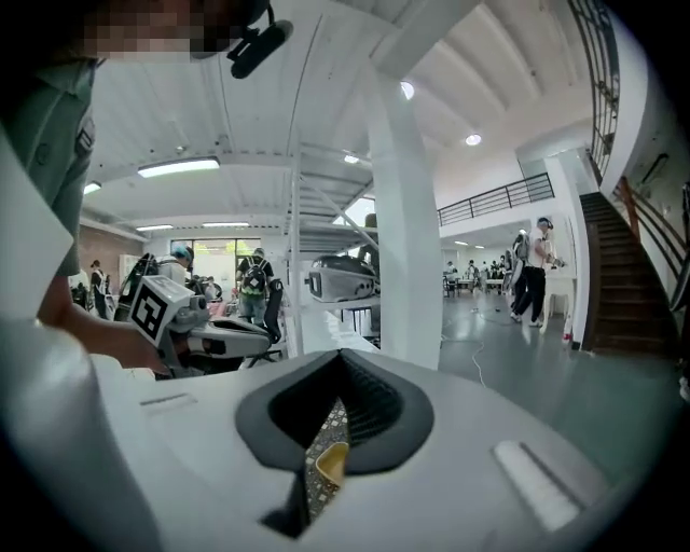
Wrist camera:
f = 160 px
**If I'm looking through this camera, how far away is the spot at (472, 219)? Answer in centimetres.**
Relative to the camera, the spot at (472, 219) sits at a depth of 455.5 cm.

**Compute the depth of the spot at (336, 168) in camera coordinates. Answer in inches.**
From the viewpoint of this photo, the spot at (336, 168) is 38.6 in away.

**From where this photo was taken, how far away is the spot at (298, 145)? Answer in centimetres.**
In this image, the depth of the spot at (298, 145) is roughly 73.7 cm.

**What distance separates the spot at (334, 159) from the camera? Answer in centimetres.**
The camera sees the spot at (334, 159) at a depth of 87.2 cm.

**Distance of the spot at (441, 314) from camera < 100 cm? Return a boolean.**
True

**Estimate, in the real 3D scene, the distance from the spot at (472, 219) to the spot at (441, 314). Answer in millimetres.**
The 3D distance between the spot at (472, 219) and the spot at (441, 314) comes to 5843 mm.

